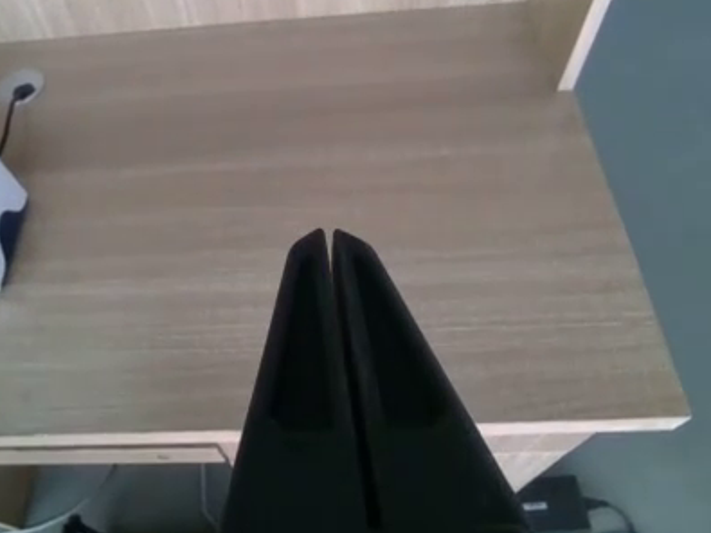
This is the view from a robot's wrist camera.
Question: Which object, pixel column 555, row 126 or pixel column 618, row 332, has more distance to the camera?
Answer: pixel column 555, row 126

Question: Which object, pixel column 364, row 153 or pixel column 544, row 2, has more distance to the camera?
Answer: pixel column 544, row 2

Question: What's the distance from my viewpoint to pixel column 80, row 265? In centimetres, please. Number only.
Answer: 46.1

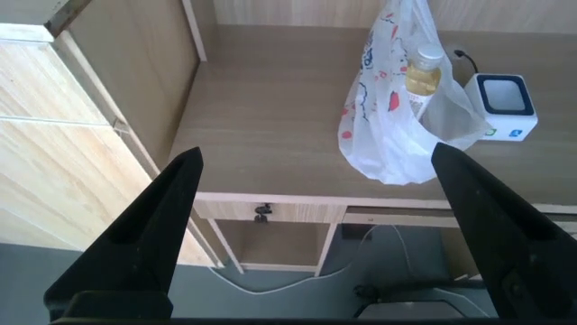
Question: Which object, pixel column 350, row 287 or pixel column 549, row 20, has more distance to the camera?
Answer: pixel column 350, row 287

Question: Which object, pixel column 283, row 17 or pixel column 86, row 234, has more distance to the camera?
Answer: pixel column 86, row 234

Question: What's the distance from my viewpoint to pixel column 445, row 231? In centimetres, please. Number only.
Answer: 112.2

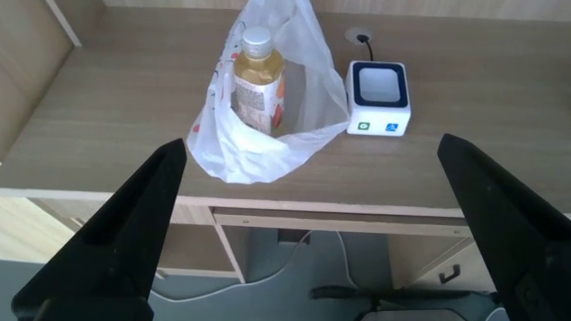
Question: Which object, pixel column 295, row 20 or pixel column 361, row 260, has more distance to the camera?
Answer: pixel column 361, row 260

Question: Which object, pixel column 445, row 97 or pixel column 364, row 113, has more distance to the camera?
Answer: pixel column 445, row 97

Question: What's the distance from my viewpoint to pixel column 275, row 222? In centimetres, please. Number only.
Answer: 56.4

